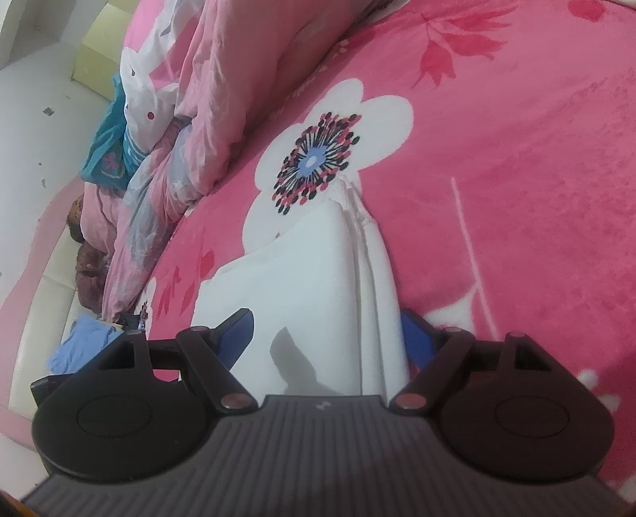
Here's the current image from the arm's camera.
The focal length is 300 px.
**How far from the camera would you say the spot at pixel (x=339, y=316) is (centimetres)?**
14.7 centimetres

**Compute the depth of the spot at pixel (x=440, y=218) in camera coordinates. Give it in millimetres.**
163 millimetres

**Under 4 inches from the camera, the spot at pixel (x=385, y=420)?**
Yes

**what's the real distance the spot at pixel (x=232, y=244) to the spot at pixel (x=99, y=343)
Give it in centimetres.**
59.0 centimetres

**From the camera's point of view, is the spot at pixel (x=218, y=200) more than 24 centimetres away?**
Yes

